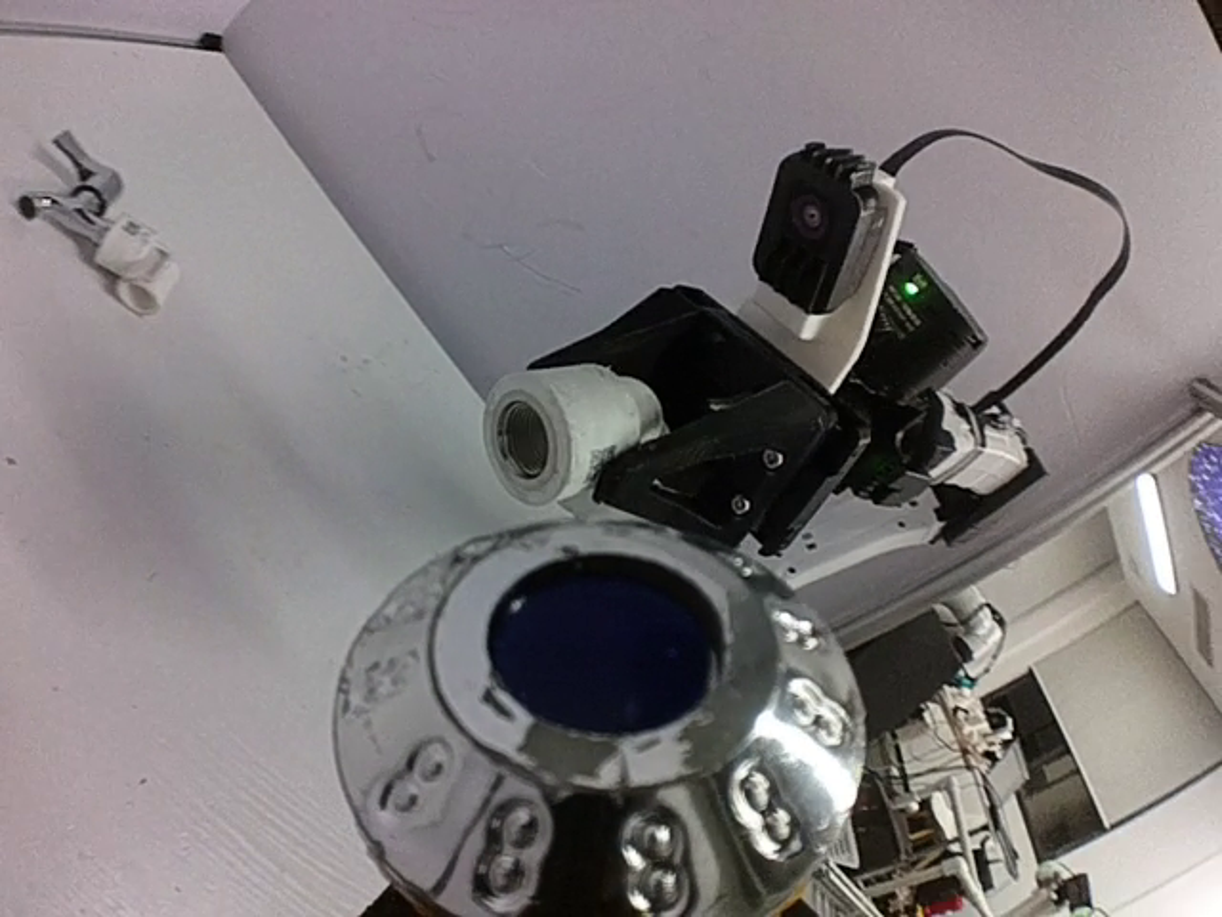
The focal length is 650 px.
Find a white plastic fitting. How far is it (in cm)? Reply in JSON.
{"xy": [562, 421], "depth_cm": 16.8}
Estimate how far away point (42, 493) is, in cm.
24.1
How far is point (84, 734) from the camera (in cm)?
20.5
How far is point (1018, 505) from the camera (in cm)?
66.0
